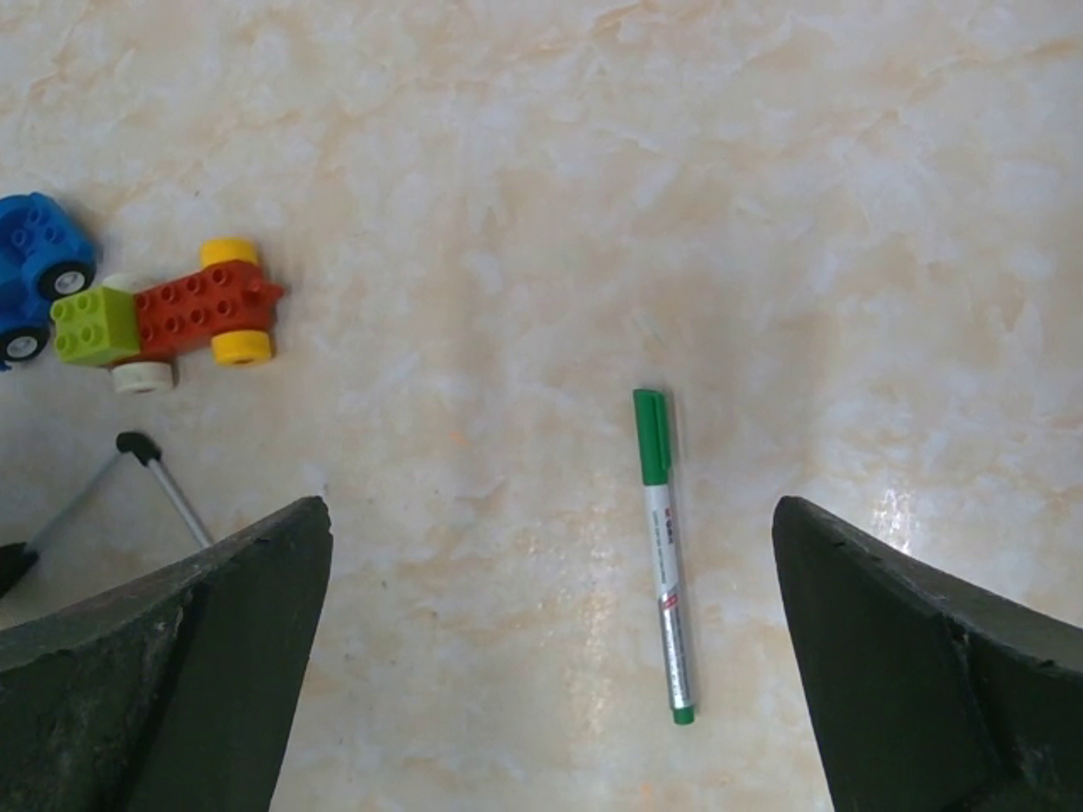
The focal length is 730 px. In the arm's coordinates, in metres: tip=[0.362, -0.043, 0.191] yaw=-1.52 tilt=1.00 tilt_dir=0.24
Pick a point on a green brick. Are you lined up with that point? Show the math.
Green brick: at (95, 322)
Where the gripper would land if lowered vertically: (670, 499)
Gap right in the image ≈ -0.271 m
Gap up in the image ≈ 0.083 m
Image right, in the arm's axes = (cos(yaw), sin(yaw)) = (cos(-1.52), sin(-1.52)) = (0.051, -0.999)
Image up, in the arm's axes = (-sin(yaw), cos(yaw)) = (0.999, 0.051)
Move = gap right · image right + gap up · image up = -0.271 · (0.051, -0.999) + 0.083 · (0.999, 0.051) = (0.069, 0.275) m
Goal = tip + move = (0.362, -0.043) + (0.069, 0.275) = (0.431, 0.232) m
Distance to move = √(0.069² + 0.275²) = 0.284 m
Lined up (within 0.02 m)? 0.284 ≥ 0.02, so no
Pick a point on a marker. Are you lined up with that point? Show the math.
Marker: at (654, 438)
Where the gripper would land if lowered vertically: (670, 499)
Gap right in the image ≈ -0.006 m
Gap up in the image ≈ 0.025 m
Image right, in the arm's axes = (cos(yaw), sin(yaw)) = (cos(-1.52), sin(-1.52)) = (0.051, -0.999)
Image up, in the arm's axes = (-sin(yaw), cos(yaw)) = (0.999, 0.051)
Move = gap right · image right + gap up · image up = -0.006 · (0.051, -0.999) + 0.025 · (0.999, 0.051) = (0.025, 0.007) m
Goal = tip + move = (0.362, -0.043) + (0.025, 0.007) = (0.387, -0.036) m
Distance to move = √(0.025² + 0.007²) = 0.026 m
Lined up (within 0.02 m)? 0.026 ≥ 0.02, so no
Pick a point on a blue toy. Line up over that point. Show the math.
Blue toy: at (26, 269)
Where the gripper would land if lowered vertically: (670, 499)
Gap right in the image ≈ -0.339 m
Gap up in the image ≈ 0.118 m
Image right, in the arm's axes = (cos(yaw), sin(yaw)) = (cos(-1.52), sin(-1.52)) = (0.051, -0.999)
Image up, in the arm's axes = (-sin(yaw), cos(yaw)) = (0.999, 0.051)
Move = gap right · image right + gap up · image up = -0.339 · (0.051, -0.999) + 0.118 · (0.999, 0.051) = (0.101, 0.345) m
Goal = tip + move = (0.362, -0.043) + (0.101, 0.345) = (0.463, 0.302) m
Distance to move = √(0.101² + 0.345²) = 0.359 m
Lined up before the move (within 0.02 m)? 0.359 ≥ 0.02, so no
